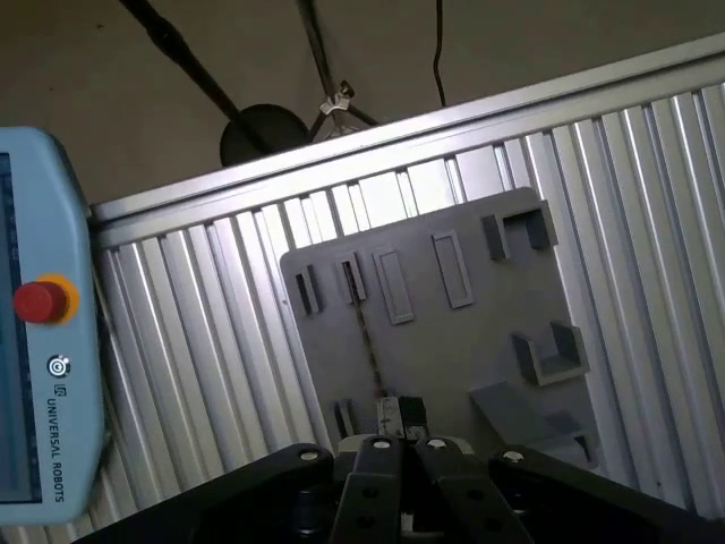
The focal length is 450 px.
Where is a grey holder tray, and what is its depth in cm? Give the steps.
Pixel: (459, 289)
Edge pixels: (316, 389), (568, 324)
Apparent span = sqrt((568 - 316)^2 + (389 - 324)^2) = 260 px
True span ≈ 19.9 cm
Distance = focal length * true span / apparent span = 450 * 19.9 / 260 = 34.4 cm
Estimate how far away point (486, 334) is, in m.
0.350
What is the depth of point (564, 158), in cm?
35.1
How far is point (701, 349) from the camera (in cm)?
35.8
